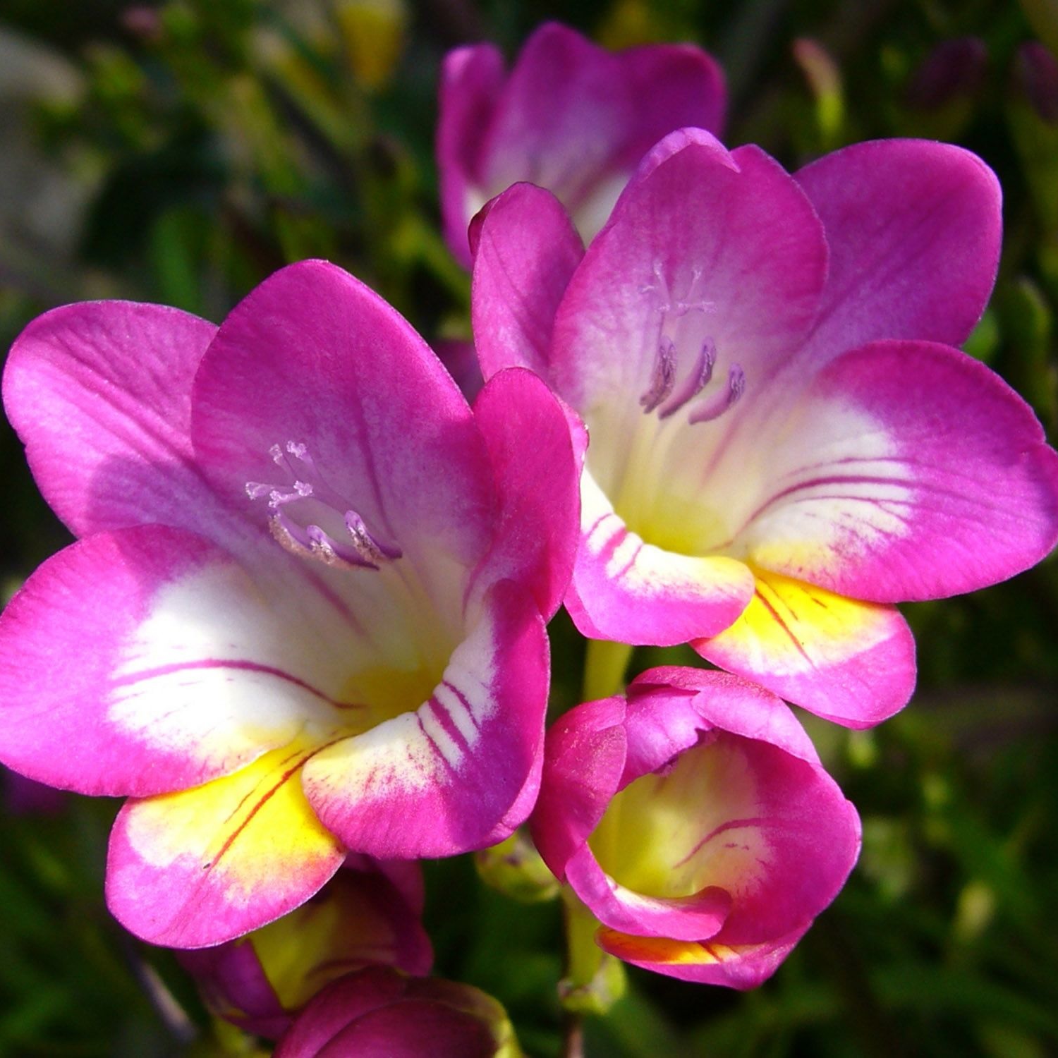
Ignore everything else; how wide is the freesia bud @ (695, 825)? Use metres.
0.024 m or so.
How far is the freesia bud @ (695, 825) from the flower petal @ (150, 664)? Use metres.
Estimated: 0.046 m.
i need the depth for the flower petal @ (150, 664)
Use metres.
Looks like 0.147 m.
